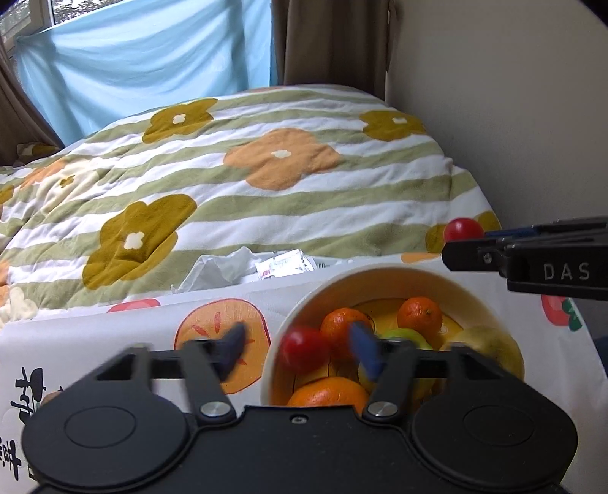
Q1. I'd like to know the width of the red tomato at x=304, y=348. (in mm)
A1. Around 32 mm across.

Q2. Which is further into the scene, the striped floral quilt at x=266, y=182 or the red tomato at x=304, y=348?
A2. That's the striped floral quilt.

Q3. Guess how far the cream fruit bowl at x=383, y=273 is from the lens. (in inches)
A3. The depth is 8.6 in.

